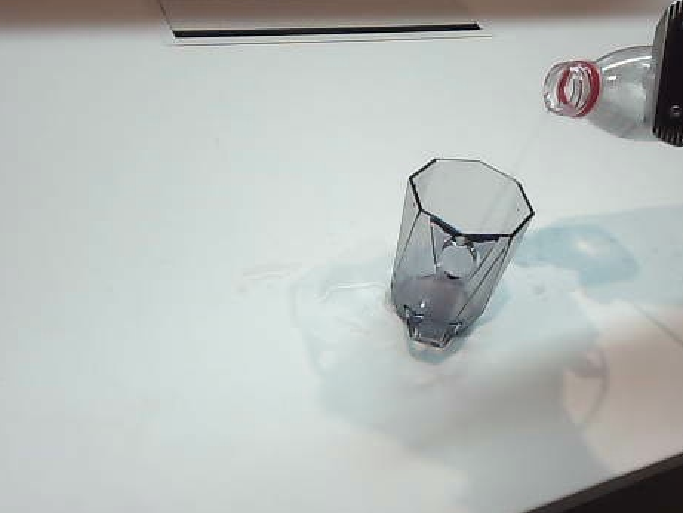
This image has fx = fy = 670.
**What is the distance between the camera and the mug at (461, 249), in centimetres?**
It's 40.1 centimeters away.

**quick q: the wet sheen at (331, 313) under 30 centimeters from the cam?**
no

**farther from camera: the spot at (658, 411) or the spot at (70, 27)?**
The spot at (70, 27) is more distant.

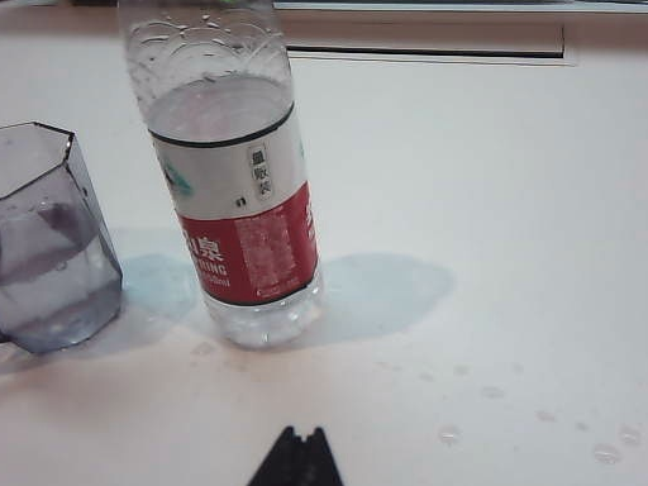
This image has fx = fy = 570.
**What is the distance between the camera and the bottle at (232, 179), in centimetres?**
It's 23.8 centimeters away.

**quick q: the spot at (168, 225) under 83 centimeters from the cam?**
yes

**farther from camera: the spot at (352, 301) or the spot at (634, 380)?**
The spot at (352, 301) is more distant.

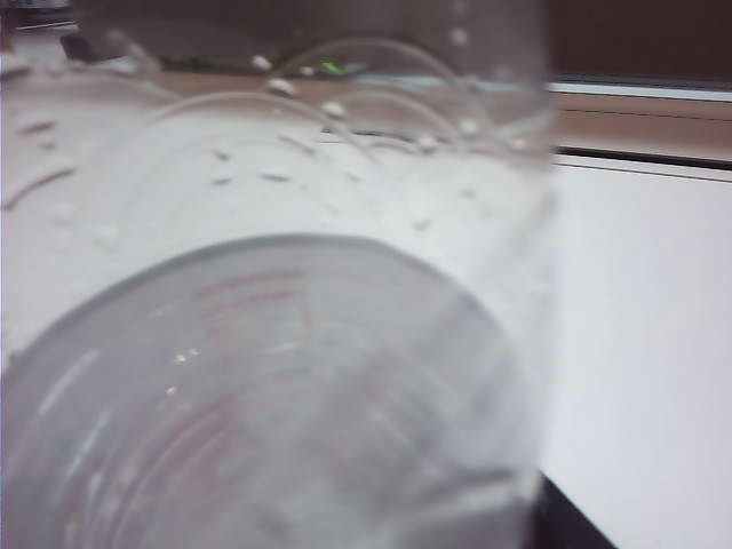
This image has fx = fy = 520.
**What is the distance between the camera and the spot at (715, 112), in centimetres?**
It's 43.4 centimeters away.

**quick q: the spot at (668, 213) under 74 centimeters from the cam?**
yes

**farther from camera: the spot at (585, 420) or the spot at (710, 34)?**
The spot at (710, 34) is more distant.

